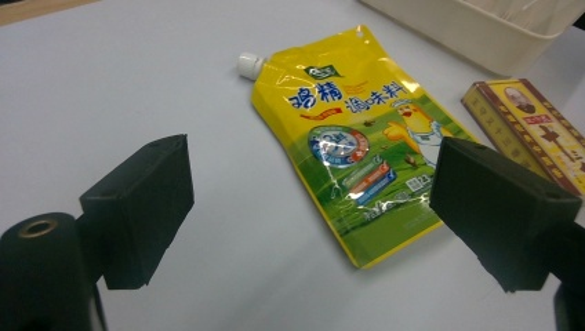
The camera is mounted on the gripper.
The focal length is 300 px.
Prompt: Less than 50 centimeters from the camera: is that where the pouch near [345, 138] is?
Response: yes

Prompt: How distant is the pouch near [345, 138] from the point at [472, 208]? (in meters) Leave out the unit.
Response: 0.134

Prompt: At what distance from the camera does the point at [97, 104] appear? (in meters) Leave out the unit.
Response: 0.227

